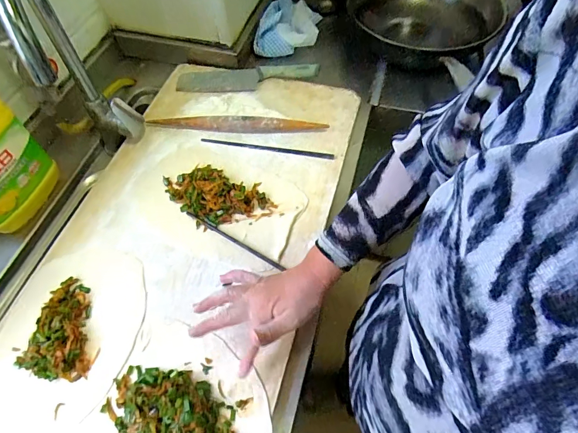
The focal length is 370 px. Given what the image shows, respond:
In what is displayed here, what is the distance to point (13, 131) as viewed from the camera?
53.4 cm

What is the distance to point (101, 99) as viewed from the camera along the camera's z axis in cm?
62.1

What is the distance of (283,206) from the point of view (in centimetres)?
59.0

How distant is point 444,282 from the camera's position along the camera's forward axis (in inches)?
10.01

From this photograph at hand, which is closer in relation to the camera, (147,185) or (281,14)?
(147,185)

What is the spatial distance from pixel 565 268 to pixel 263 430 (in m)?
0.357

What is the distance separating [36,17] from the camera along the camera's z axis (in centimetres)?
48.5

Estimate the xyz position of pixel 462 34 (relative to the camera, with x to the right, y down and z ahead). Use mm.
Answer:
(439, -463, 957)

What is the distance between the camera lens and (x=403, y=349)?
1.161 ft

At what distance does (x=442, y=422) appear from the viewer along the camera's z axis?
310mm

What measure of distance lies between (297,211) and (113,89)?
0.543 metres

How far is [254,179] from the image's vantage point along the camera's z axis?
24.29 inches

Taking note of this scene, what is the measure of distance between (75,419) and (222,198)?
34.2 cm

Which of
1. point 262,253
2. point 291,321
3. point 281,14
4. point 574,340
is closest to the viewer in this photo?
point 574,340

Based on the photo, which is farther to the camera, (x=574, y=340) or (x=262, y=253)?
(x=262, y=253)

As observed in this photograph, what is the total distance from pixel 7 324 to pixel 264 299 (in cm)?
36.8

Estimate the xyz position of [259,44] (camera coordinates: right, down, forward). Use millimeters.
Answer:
(-70, -393, 840)

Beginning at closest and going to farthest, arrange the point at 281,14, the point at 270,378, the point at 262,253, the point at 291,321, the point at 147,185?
the point at 291,321, the point at 270,378, the point at 262,253, the point at 147,185, the point at 281,14

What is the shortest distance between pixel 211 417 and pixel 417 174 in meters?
0.363

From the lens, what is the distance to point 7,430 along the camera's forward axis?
42.5 cm

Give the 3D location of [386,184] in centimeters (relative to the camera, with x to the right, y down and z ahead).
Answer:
(11.0, -3.7, 42.5)

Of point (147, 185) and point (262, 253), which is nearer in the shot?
point (262, 253)

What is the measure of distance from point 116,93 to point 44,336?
0.570 m
